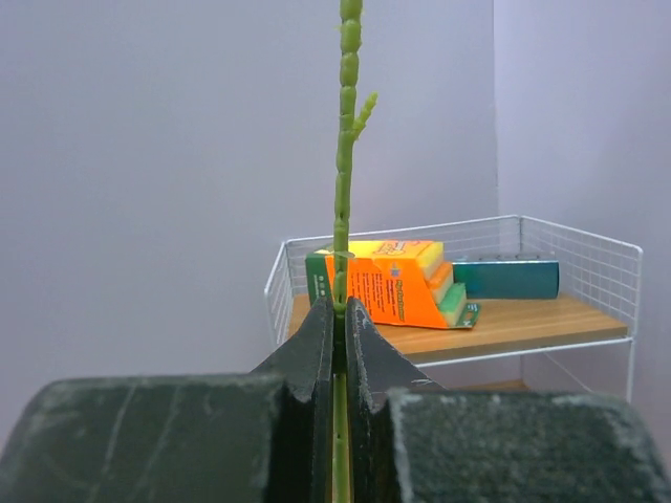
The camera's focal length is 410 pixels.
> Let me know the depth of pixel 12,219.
Roughly 45.3 centimetres
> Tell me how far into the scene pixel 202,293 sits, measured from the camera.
Roughly 50.5 centimetres
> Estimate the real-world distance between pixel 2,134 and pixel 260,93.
Roughly 27.9 centimetres
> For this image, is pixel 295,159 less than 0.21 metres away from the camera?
No
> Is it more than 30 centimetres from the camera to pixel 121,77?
Yes
